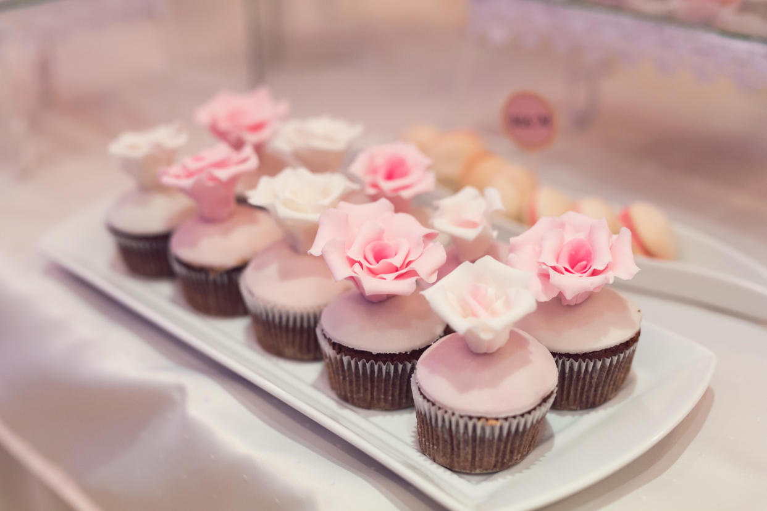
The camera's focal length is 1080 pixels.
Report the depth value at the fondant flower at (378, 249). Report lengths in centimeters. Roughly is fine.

roughly 53 cm

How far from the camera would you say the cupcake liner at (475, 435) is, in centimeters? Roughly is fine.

roughly 49 cm

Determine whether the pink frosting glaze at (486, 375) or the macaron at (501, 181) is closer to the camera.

the pink frosting glaze

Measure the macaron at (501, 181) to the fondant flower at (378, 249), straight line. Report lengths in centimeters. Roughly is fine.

roughly 19 cm

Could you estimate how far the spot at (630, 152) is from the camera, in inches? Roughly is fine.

roughly 34 in

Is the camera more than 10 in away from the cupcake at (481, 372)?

yes

